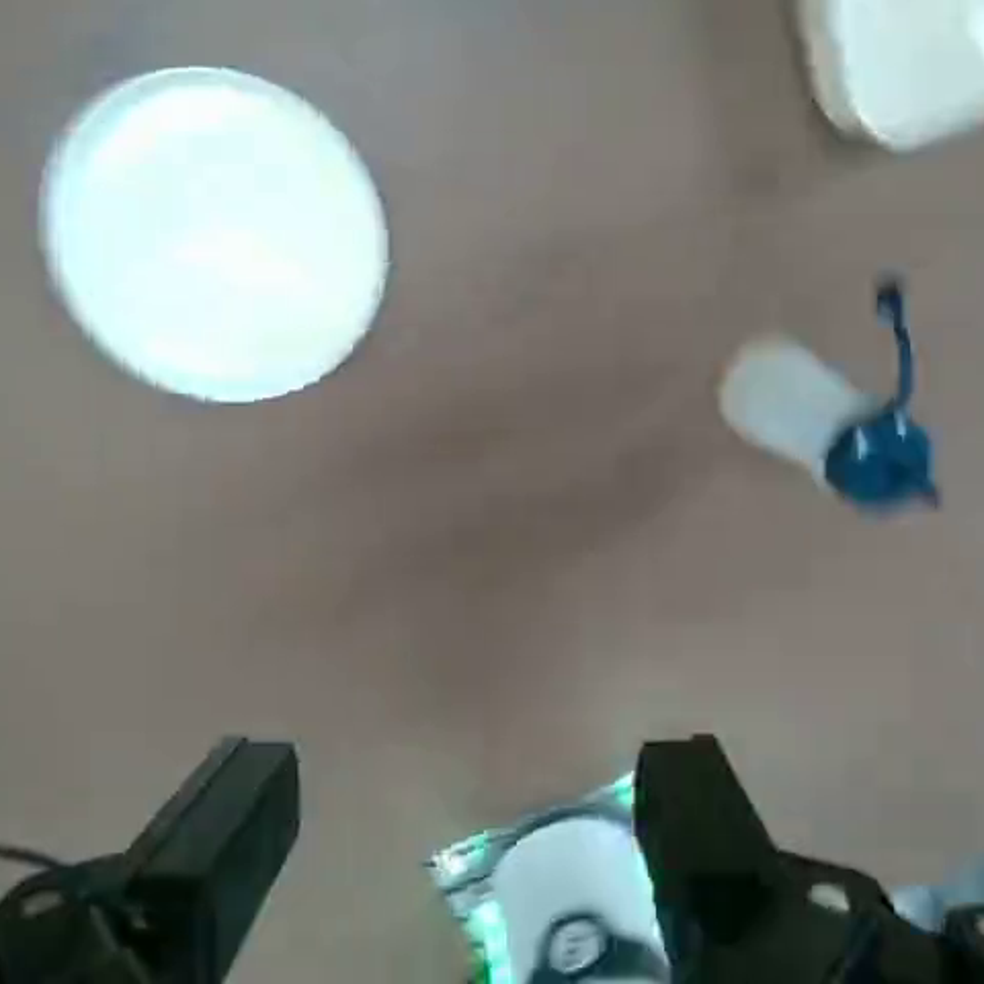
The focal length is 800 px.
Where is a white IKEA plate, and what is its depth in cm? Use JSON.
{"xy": [214, 230], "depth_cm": 46.5}
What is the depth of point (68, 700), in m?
0.578
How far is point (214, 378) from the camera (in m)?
0.487
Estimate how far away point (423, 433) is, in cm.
53.6
